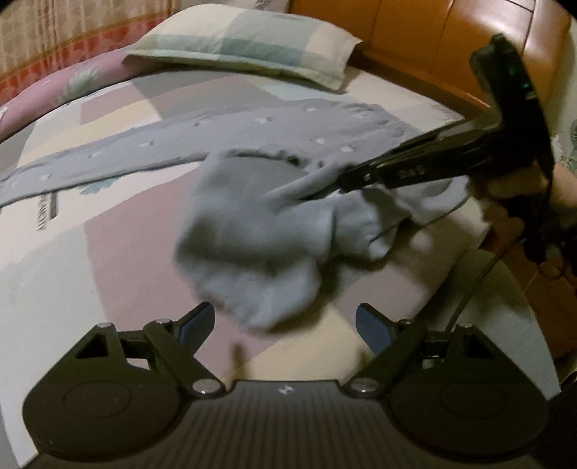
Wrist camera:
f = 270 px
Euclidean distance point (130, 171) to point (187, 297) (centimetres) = 21.8
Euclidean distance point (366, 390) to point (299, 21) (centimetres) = 79.9
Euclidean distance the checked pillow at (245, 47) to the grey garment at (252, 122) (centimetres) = 34.7
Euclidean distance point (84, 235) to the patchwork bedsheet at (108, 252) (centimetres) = 5.1
